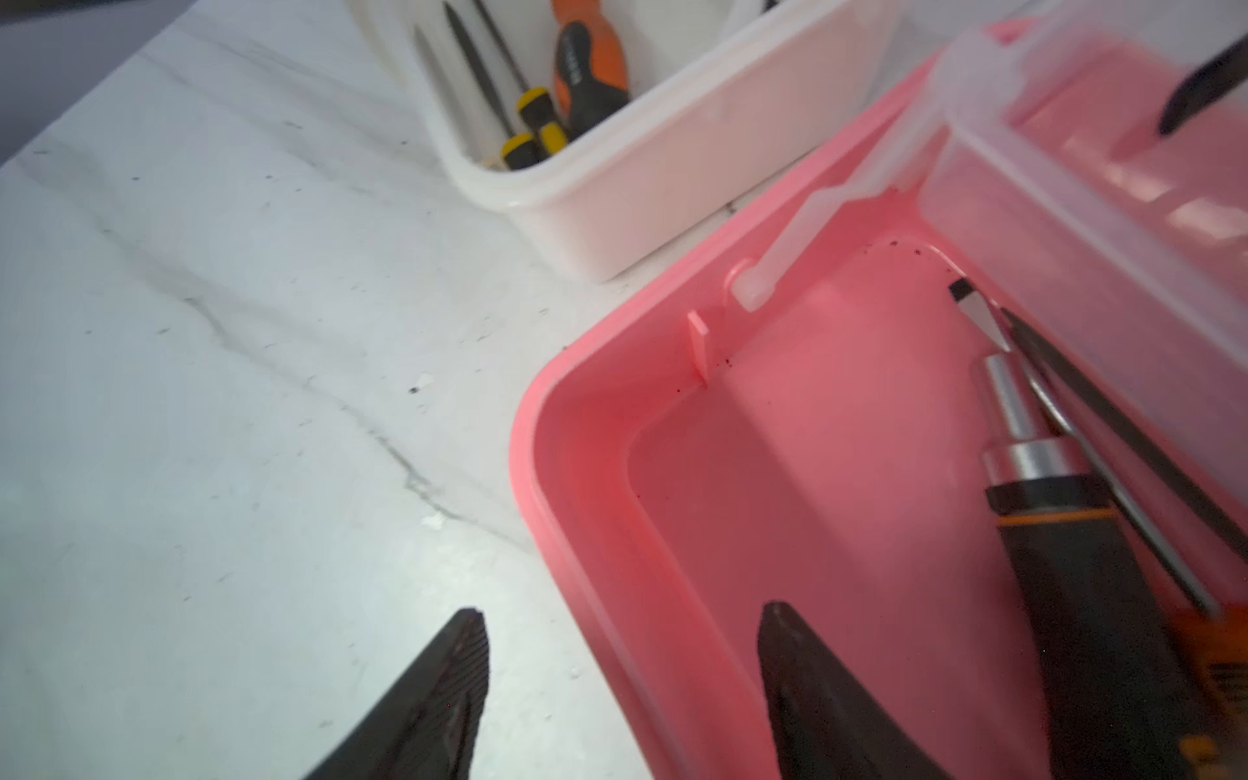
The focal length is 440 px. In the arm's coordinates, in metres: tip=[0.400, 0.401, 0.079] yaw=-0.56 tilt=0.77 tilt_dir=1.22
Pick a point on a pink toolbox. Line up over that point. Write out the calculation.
Pink toolbox: pixel (582, 418)
Spot straight below the gripper: (624, 630)
Error right in the image ≈ -0.018 m
Error up in the image ≈ 0.051 m
Image right, in the arm's axes = (cos(yaw), sin(yaw)) = (cos(-0.56), sin(-0.56)) = (0.847, -0.531)
Image up, in the arm's axes = (-sin(yaw), cos(yaw)) = (0.531, 0.847)
Move = error right × image right + error up × image up = -0.018 × (0.847, -0.531) + 0.051 × (0.531, 0.847) = (0.012, 0.053) m
Goal = tip + move = (0.400, 0.401) + (0.012, 0.053) = (0.412, 0.454) m
Distance to move = √(0.012² + 0.053²) = 0.054 m
Lined up before moving (within 0.02 m)? 0.054 ≥ 0.02, so no
